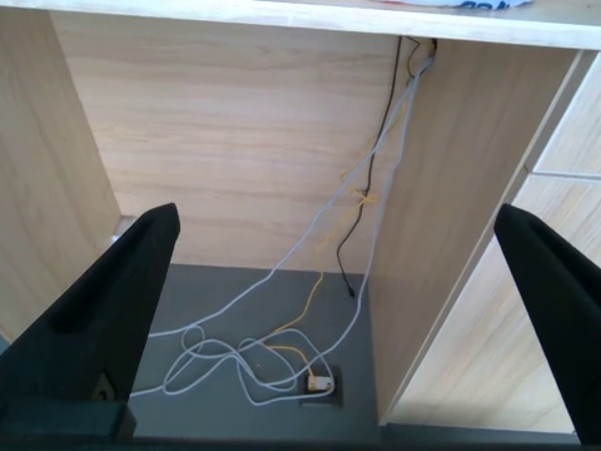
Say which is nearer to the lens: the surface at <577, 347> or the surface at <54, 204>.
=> The surface at <577, 347>.
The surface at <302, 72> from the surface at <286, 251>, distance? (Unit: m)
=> 0.413 metres.
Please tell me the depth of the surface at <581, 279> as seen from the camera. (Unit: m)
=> 0.095 metres.
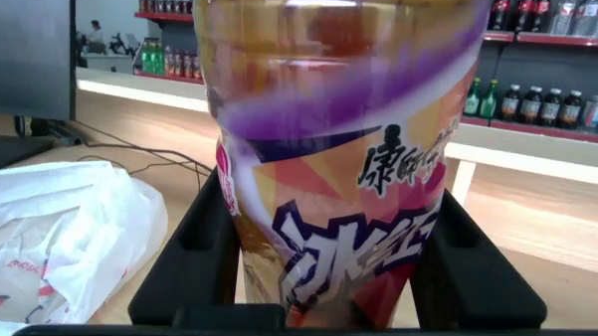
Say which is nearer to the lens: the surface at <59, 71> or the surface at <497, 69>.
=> The surface at <59, 71>.
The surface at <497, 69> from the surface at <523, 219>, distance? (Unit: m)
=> 1.344 metres.
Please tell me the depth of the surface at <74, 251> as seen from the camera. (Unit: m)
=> 0.325 metres.
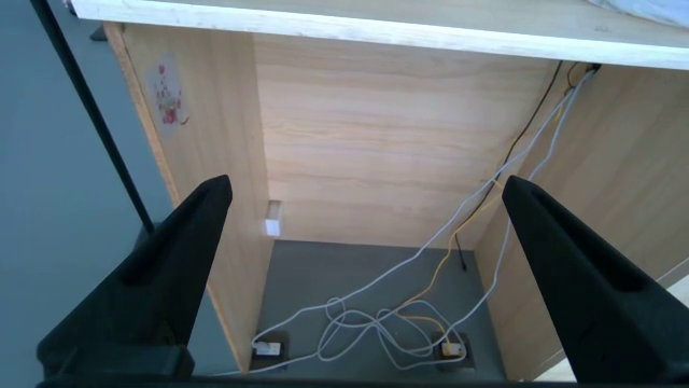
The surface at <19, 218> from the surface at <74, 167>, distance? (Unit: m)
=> 0.187 metres.
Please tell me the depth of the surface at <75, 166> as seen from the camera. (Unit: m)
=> 1.024 metres.
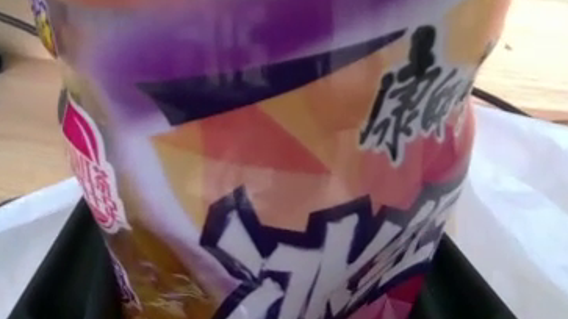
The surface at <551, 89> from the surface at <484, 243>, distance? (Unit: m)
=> 0.278 metres.
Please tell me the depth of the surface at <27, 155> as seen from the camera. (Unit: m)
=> 0.314 metres.
